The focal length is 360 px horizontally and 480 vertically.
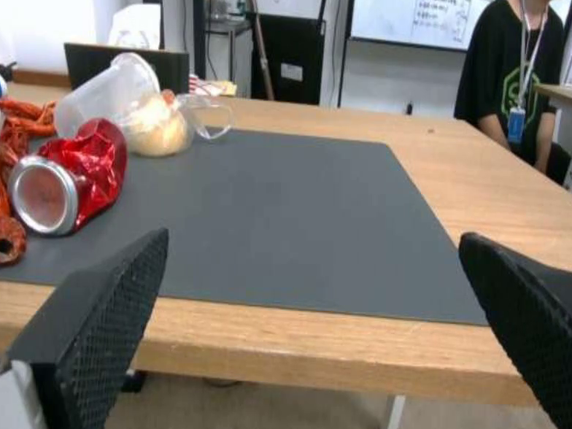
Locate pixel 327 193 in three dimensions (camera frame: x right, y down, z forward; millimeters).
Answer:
(51, -19, 430)

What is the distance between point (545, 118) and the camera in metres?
1.711

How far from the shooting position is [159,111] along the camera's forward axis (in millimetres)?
468

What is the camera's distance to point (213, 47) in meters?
1.755

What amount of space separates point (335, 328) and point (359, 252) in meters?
0.093

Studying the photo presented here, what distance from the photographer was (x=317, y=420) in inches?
43.41

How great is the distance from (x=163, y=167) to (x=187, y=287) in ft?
0.716

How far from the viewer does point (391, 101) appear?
2.887m

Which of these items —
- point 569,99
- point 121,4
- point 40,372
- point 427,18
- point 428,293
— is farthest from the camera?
point 427,18

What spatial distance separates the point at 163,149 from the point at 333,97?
2459 mm

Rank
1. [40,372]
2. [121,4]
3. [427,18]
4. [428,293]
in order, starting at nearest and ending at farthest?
[40,372], [428,293], [121,4], [427,18]

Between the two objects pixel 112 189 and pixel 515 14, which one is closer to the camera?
pixel 112 189

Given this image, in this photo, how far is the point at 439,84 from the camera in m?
2.832

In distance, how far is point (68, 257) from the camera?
0.947ft

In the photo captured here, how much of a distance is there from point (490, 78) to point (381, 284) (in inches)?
66.42

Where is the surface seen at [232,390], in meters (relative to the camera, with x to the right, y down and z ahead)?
(-0.176, 0.438, 1.160)

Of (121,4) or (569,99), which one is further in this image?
(569,99)

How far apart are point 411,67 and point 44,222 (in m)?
2.900

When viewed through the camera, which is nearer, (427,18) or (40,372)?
(40,372)

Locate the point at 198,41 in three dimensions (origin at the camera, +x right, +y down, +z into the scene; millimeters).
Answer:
(-338, -501, 1367)

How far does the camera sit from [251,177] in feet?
1.477

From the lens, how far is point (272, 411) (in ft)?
3.660

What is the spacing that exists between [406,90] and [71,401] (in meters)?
3.069
